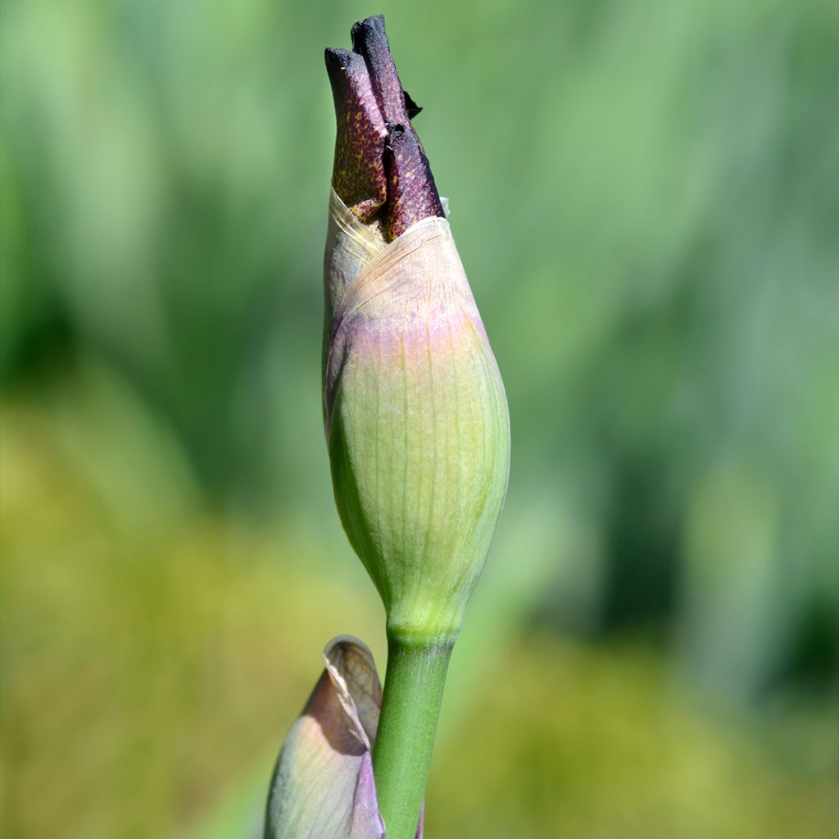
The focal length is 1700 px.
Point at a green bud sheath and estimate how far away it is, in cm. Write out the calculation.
Location: (412, 420)
Edges: (335, 196), (439, 638)
Size in pixels = sqrt((439 - 335)**2 + (638 - 196)**2) = 454 px
Real size ~ 5.4 cm
Depth = focal length * real size / size in pixels = 1700 * 5.4 / 454 = 20.2 cm
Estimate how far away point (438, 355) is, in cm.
20.0
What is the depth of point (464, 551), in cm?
20.6
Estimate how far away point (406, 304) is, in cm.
20.1
